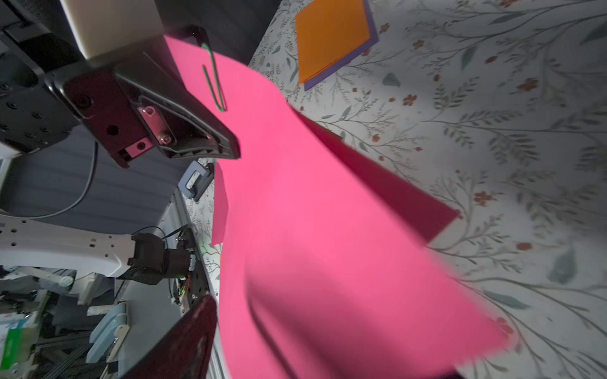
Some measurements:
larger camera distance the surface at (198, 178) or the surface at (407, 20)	The surface at (198, 178)
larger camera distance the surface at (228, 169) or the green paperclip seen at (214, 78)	The surface at (228, 169)
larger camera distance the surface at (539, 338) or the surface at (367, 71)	The surface at (367, 71)
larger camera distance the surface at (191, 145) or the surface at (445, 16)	The surface at (445, 16)
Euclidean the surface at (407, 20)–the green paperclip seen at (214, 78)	34.6 cm
